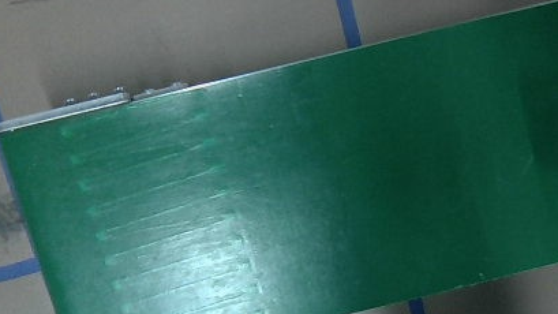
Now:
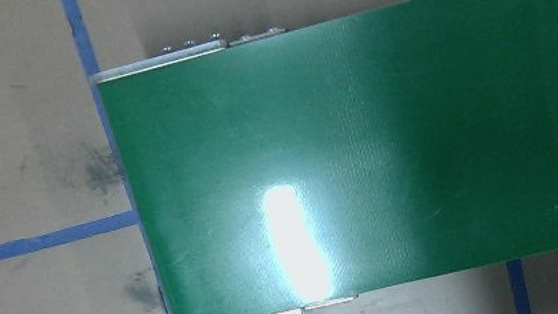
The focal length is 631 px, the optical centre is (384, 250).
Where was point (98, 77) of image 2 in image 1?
[0, 126]
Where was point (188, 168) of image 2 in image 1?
[91, 215]
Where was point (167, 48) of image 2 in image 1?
[70, 99]
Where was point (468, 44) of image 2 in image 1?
[363, 99]
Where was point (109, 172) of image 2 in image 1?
[11, 220]
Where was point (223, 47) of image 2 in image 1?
[126, 99]
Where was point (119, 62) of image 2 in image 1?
[22, 112]
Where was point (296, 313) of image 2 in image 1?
out of view
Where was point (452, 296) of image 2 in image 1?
out of view
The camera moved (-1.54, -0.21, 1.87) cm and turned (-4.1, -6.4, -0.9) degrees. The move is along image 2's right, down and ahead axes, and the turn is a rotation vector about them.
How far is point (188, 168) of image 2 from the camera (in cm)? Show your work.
Match in image 1: (91, 215)
Lens distortion: small
Corrected for the turn = (91, 215) rotated by (4.1, 6.4, 0.9) degrees = (172, 168)
Disparity in x = 172 - 188 = -16 px
Pixels from centre = 172 - 384 = -212 px
Depth = (focal length * move right - pixels from centre * move ahead) / disparity = (631 * (-1.54) - (-212) * 1.87) / (-16) = (-971.74 - (-396.44)) / (-16) = -575.3 / (-16) = 36.0 cm
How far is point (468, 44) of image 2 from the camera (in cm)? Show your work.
Match in image 1: (363, 99)
Lens distortion: small
Corrected for the turn = (363, 99) rotated by (4.1, 6.4, 0.9) degrees = (437, 50)
Disparity in x = 437 - 468 = -31 px
Pixels from centre = 437 - 384 = 53 px
Depth = (focal length * move right - pixels from centre * move ahead) / disparity = (631 * (-1.54) - 53 * 1.87) / (-31) = (-971.74 - 99.11) / (-31) = -1070.85 / (-31) = 34.5 cm
